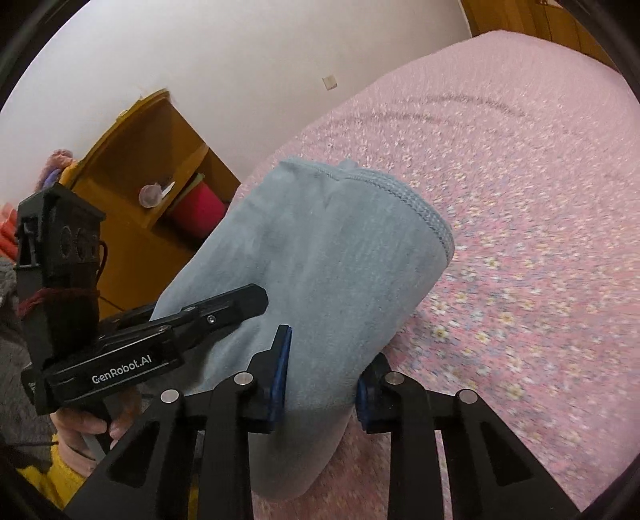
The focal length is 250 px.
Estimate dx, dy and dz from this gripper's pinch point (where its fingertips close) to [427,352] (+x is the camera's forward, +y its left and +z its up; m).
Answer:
(0.009, -0.066, -0.016)

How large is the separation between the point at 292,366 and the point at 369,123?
0.341 m

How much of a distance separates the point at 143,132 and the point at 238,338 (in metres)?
1.071

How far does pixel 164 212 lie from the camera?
832 mm

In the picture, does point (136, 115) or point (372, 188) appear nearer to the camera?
point (372, 188)

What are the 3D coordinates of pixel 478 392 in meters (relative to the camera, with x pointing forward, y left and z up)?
(0.110, -0.093, -0.072)

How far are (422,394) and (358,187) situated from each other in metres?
0.083

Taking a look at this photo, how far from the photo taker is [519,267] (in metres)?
0.131

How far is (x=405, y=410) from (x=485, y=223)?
161 mm

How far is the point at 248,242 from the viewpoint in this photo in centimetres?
14.6

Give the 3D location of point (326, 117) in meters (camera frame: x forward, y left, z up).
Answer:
(0.385, -0.010, 0.274)

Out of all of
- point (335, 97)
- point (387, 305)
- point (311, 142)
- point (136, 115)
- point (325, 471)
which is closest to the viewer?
point (387, 305)

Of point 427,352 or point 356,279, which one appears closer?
point 356,279

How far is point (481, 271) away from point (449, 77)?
1.338ft

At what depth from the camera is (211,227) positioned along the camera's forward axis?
39.40 inches

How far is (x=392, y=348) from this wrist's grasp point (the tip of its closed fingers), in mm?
53

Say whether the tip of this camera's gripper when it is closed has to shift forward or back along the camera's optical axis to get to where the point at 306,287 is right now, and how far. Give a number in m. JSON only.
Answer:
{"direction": "back", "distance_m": 0.026}

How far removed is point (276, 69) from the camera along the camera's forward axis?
976 mm

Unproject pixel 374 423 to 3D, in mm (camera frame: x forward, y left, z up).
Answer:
(64, -17, -48)

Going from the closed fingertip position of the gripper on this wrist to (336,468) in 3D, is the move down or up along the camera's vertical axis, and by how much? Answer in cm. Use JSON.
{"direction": "down", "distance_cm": 9.1}

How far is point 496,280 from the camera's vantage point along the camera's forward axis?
0.136 m

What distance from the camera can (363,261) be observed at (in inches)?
3.62

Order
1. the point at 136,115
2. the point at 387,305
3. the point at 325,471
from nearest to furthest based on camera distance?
the point at 387,305 → the point at 325,471 → the point at 136,115

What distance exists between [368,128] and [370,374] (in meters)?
0.324

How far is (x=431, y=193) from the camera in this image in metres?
0.197

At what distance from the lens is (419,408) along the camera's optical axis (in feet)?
0.202
